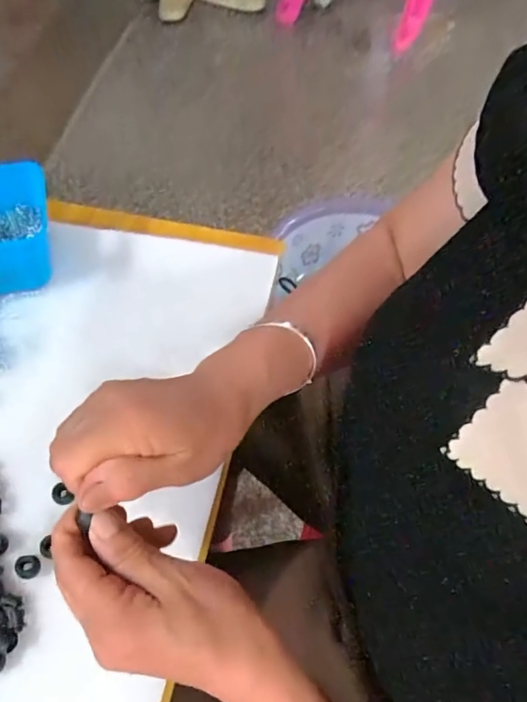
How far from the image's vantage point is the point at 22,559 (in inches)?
11.37

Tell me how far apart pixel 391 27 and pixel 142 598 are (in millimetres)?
2091

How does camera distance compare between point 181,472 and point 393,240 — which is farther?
point 393,240

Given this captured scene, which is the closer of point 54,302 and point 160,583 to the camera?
point 160,583

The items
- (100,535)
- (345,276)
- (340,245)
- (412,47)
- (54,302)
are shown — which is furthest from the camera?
(412,47)

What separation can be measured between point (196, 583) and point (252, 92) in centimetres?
195.0

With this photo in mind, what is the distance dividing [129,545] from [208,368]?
114 mm

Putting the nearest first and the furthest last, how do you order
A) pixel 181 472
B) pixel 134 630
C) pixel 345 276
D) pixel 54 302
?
pixel 134 630, pixel 181 472, pixel 345 276, pixel 54 302

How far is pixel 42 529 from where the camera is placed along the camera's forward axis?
31.5 centimetres

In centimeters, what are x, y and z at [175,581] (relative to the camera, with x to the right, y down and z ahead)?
(-4.1, 10.9, 19.5)

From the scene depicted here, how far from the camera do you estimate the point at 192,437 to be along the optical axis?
0.24 m

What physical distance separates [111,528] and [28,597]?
0.479 ft

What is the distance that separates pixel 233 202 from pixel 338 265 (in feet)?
3.48

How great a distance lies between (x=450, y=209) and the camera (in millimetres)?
365

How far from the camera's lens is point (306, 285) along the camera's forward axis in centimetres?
37.4

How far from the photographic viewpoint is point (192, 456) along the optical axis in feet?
0.78

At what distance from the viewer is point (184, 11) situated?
180.2 centimetres

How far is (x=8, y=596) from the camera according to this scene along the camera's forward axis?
0.28 m

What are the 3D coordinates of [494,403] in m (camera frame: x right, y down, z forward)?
(0.092, 0.026, 0.208)

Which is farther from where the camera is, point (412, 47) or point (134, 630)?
point (412, 47)

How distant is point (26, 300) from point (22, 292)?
1.2 cm

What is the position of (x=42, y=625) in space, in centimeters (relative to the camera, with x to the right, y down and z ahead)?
(-15.8, 19.7, 27.8)

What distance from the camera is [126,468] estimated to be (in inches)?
8.53
